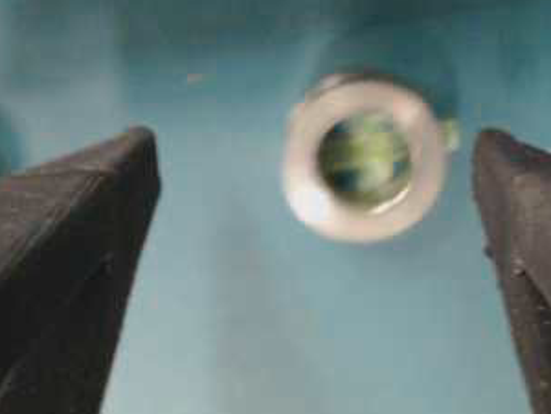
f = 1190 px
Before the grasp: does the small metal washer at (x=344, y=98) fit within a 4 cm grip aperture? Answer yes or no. yes
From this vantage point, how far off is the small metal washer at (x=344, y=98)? approx. 184 mm
